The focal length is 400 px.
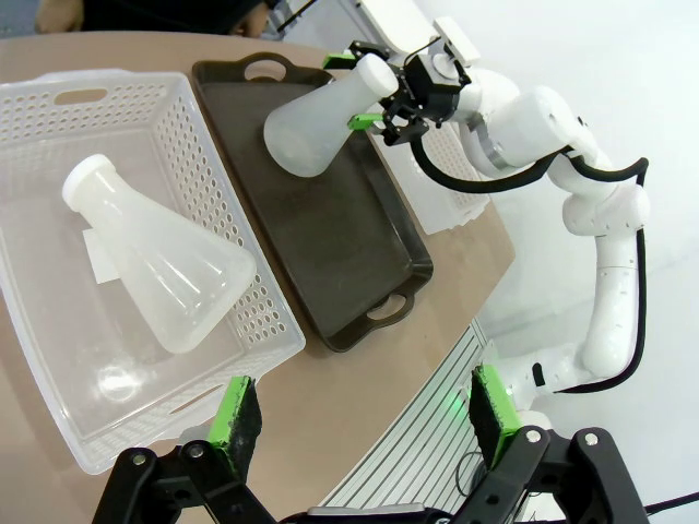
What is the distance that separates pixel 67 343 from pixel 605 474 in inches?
13.33

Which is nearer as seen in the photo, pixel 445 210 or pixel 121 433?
pixel 121 433

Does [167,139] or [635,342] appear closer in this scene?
[167,139]

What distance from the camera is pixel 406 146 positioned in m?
0.662

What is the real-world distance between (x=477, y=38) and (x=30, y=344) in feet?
5.690

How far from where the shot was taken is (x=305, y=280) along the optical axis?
457 millimetres

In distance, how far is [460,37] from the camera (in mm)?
407

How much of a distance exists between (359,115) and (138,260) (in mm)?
293

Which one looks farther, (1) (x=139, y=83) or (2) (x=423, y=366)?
(2) (x=423, y=366)

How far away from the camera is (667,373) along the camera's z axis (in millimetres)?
1261

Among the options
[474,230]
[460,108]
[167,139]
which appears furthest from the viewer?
[474,230]

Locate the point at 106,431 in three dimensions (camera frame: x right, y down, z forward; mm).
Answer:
(-192, 130, 252)

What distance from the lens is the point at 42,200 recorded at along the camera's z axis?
267 millimetres

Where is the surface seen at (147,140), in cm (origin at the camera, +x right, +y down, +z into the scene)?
(-21.2, -13.4, 36.5)

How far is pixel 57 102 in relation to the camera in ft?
0.824

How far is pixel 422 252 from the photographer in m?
0.628

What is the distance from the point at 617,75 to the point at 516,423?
5.332ft

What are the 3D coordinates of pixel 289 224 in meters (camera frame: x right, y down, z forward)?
(-0.071, -0.052, 0.471)

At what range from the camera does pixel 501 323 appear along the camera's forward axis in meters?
1.782

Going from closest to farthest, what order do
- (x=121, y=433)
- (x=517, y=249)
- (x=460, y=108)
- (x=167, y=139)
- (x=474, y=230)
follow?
(x=121, y=433), (x=167, y=139), (x=460, y=108), (x=474, y=230), (x=517, y=249)

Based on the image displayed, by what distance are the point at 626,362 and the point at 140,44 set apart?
40.38 inches

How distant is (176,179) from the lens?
1.211 feet

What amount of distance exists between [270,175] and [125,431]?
335mm
